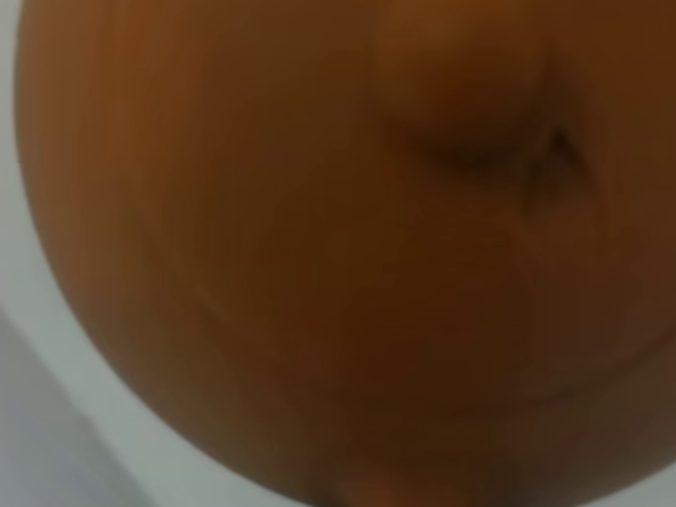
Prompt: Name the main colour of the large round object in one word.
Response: Brown

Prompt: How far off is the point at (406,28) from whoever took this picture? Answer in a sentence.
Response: The distance from the camera to the point at (406,28) is 3 inches.

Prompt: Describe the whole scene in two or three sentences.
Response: A large, round brown object fills most of this blurry close-up, with a rounded bump and a dark shadow near its upper part. Pale white and grey areas show around its edge, mostly at the lower left.

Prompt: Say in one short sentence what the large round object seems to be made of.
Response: It has a smooth, slightly shiny surface that could be glazed ceramic or plastic, but the blur makes it hard to be sure.

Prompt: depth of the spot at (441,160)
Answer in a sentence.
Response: The spot at (441,160) has a depth from the camera of 3 inches.

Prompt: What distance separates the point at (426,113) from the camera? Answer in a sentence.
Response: From the lens, the point at (426,113) is about 3 inches away.

